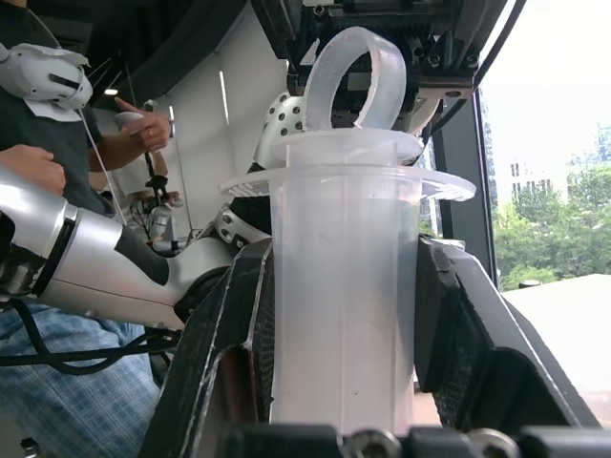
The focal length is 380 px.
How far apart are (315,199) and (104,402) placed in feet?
2.083

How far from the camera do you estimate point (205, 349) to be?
0.199ft

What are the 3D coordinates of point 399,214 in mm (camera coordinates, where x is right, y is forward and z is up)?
(21, 80, 3)

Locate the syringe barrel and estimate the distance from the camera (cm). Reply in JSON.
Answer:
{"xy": [344, 304], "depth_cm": 8.2}

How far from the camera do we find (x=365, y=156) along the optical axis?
81 mm

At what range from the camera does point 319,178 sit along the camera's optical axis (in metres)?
0.080

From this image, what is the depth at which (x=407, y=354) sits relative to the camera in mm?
87

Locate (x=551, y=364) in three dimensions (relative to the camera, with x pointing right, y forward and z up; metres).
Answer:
(0.039, 0.058, -0.021)

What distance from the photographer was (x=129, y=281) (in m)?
0.249

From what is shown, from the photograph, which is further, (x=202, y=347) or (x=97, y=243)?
(x=97, y=243)

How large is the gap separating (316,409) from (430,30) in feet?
0.390

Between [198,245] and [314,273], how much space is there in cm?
21.3

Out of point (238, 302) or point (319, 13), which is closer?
point (238, 302)

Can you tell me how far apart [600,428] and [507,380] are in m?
0.012

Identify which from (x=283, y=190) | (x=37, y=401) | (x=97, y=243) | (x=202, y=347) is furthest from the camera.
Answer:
(x=37, y=401)

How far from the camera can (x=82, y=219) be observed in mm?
240

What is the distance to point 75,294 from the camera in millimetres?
237

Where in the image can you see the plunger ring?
(354, 80)

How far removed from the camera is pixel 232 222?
0.898 feet
